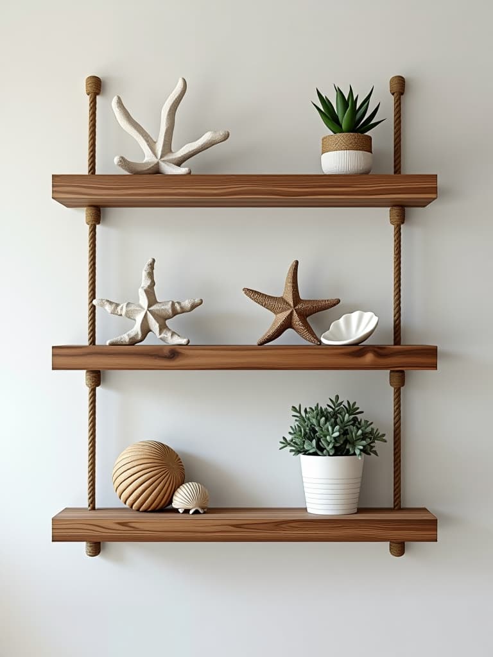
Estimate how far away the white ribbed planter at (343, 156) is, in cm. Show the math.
Endpoints: (321, 153), (372, 153)
Physical size: about 9.6 cm
Apparent size = 372 - 321 = 51 px
Focal length: about 720 px
Depth = focal length * physical size / apparent size = 720 * 9.6 / 51 = 135.5 cm
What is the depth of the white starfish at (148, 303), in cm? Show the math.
Endpoints: (93, 302), (202, 302)
Physical size: about 20.9 cm
Apparent size = 202 - 93 = 109 px
Depth = focal length * physical size / apparent size = 720 * 20.9 / 109 = 138.1 cm
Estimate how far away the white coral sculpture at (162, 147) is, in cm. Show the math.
Endpoints: (124, 130), (228, 131)
Physical size: about 19.9 cm
Apparent size = sqrt((228 - 124)^2 + (131 - 130)^2) = 104 px
Depth = focal length * physical size / apparent size = 720 * 19.9 / 104 = 137.8 cm
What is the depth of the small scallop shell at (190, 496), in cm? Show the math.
Endpoints: (172, 498), (209, 498)
Physical size: about 7.0 cm
Apparent size = 209 - 172 = 37 px
Depth = focal length * physical size / apparent size = 720 * 7.0 / 37 = 136.2 cm
